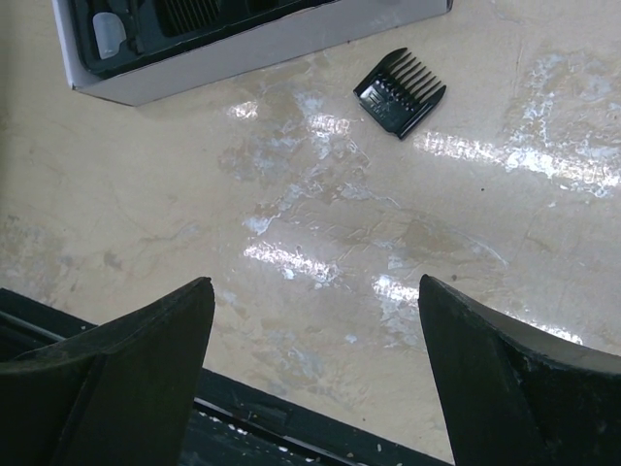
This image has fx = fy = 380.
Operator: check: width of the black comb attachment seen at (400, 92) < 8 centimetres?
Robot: yep
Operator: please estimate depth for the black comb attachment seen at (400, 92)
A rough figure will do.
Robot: around 26 centimetres
